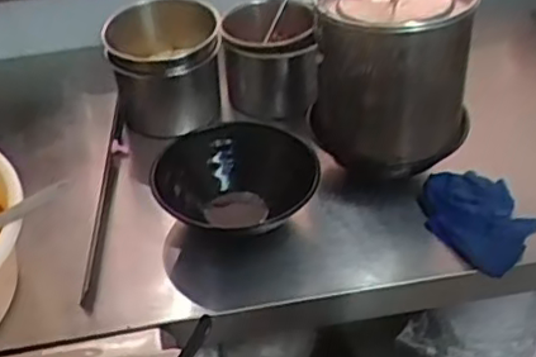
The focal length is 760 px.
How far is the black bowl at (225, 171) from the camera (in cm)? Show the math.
Opposite edges: (150, 175), (321, 175)
Physical size ≈ 20.9 cm
Size in the image = 321 - 150 = 171 px
Depth = focal length × physical size / size in the image = 760 × 20.9 / 171 = 92.9 cm
